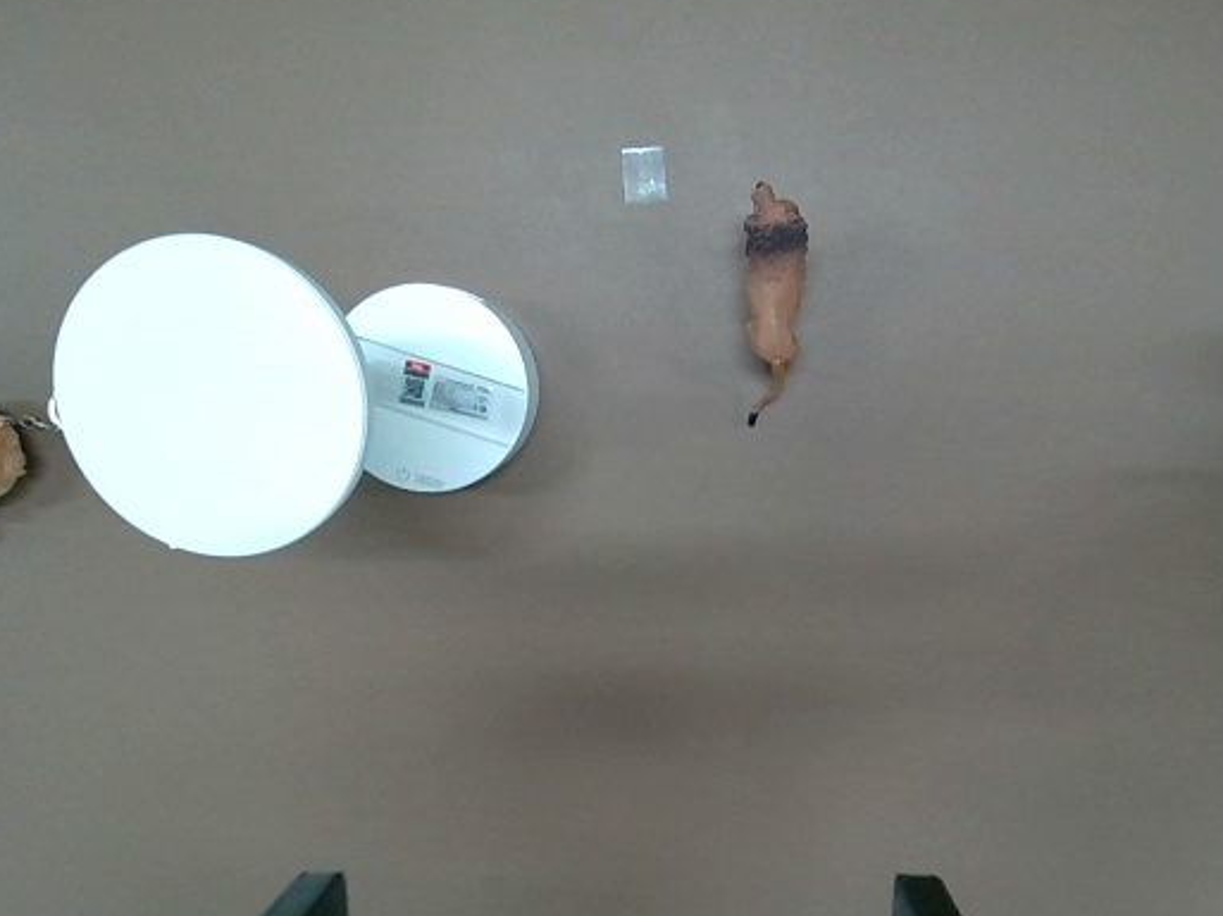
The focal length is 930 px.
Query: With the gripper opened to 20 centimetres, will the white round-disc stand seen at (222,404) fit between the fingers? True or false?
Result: True
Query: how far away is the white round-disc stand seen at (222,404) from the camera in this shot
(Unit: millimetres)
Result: Approx. 336 millimetres
